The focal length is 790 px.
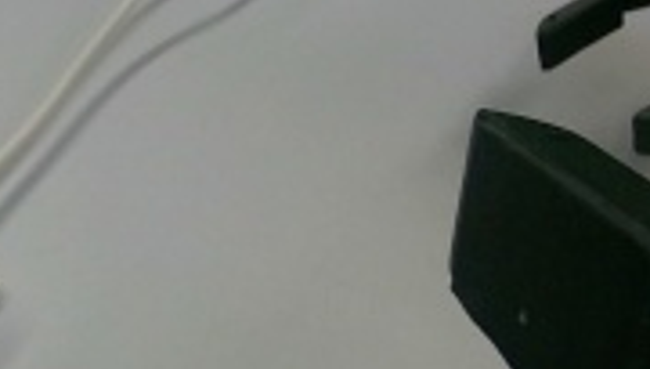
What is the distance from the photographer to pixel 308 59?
0.458 meters

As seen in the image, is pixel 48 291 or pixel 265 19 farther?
pixel 265 19

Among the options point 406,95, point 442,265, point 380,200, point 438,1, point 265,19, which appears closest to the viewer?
point 442,265

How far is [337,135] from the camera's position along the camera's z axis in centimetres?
40.6

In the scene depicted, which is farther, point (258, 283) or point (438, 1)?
point (438, 1)

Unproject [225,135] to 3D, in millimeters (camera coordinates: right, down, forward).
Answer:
(-50, -24, 392)

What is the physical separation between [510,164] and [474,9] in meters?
0.451

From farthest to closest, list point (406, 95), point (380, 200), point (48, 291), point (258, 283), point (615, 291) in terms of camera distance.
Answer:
1. point (406, 95)
2. point (380, 200)
3. point (258, 283)
4. point (48, 291)
5. point (615, 291)

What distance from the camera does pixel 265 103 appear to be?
0.420m

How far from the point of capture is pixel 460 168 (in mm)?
401

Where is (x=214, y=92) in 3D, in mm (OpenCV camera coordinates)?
(-59, -49, 419)

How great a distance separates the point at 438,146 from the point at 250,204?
0.357ft

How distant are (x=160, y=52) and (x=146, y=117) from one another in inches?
2.58

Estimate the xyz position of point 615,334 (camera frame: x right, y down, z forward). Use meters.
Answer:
(0.029, 0.015, 0.086)

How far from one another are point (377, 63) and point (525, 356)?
376 millimetres

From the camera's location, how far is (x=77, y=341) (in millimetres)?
279

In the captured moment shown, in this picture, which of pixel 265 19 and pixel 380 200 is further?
pixel 265 19

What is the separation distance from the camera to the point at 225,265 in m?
0.323

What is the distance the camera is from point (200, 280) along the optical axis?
1.029ft

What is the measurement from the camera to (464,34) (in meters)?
0.507

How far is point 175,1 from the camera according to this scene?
491 mm

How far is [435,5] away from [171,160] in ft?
0.782
